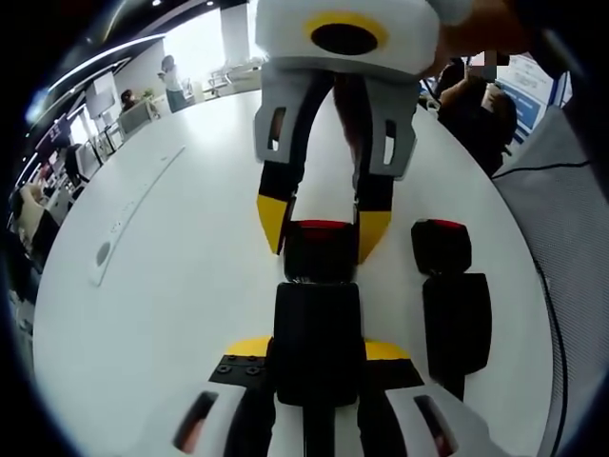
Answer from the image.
I want the one farther from the camera, the surface at (341, 286) or the surface at (414, 376).
Answer: surface at (341, 286)
I want the one farther from the camera, the surface at (160, 130) or the surface at (220, 257).
Answer: surface at (160, 130)
I want the one farther from the camera, the surface at (263, 388) or the surface at (429, 132).
Answer: surface at (429, 132)
So how far away from us is the surface at (166, 337) in this picture? (in centimetres)
Answer: 11.7
What's the distance between the surface at (166, 337) and the surface at (263, 388)? (in centimetres)
Answer: 11.7
